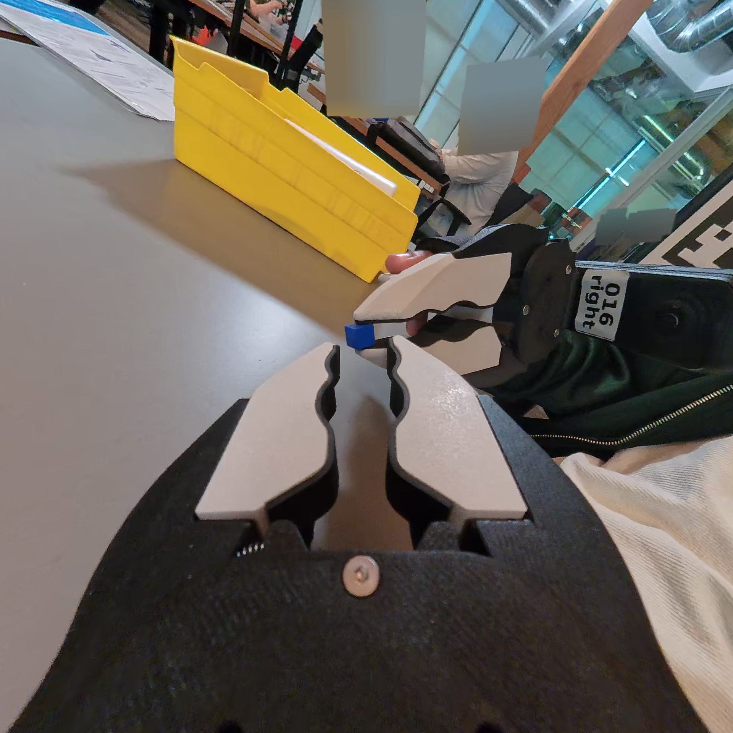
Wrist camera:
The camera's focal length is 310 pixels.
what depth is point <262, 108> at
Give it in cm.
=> 29.9 centimetres
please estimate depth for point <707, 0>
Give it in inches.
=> 95.4 inches
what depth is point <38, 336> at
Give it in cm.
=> 15.5 centimetres
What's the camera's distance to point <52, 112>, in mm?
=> 287 millimetres
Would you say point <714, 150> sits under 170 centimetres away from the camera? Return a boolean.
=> false
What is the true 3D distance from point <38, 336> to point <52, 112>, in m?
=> 0.288 metres
